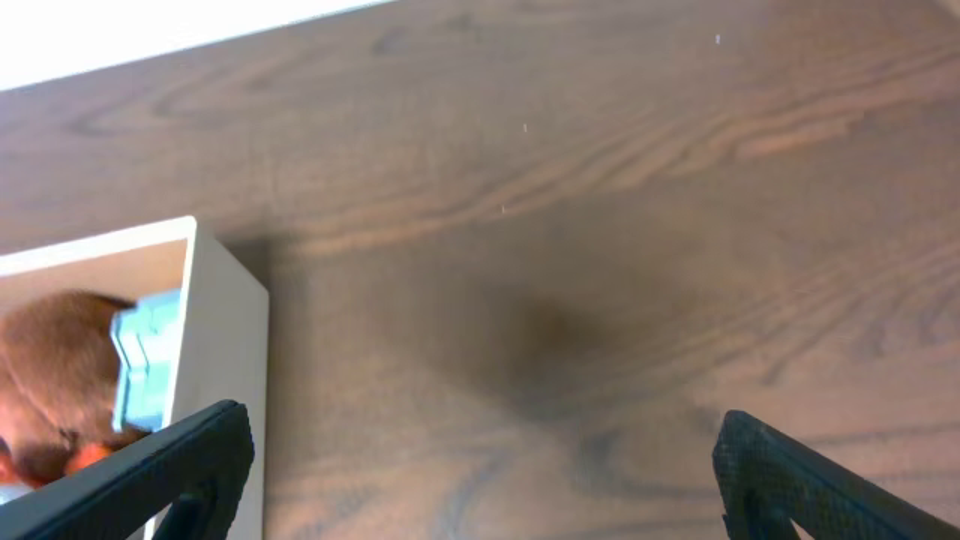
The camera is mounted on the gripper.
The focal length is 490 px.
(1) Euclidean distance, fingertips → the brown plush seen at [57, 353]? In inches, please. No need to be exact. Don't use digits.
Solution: Twelve inches
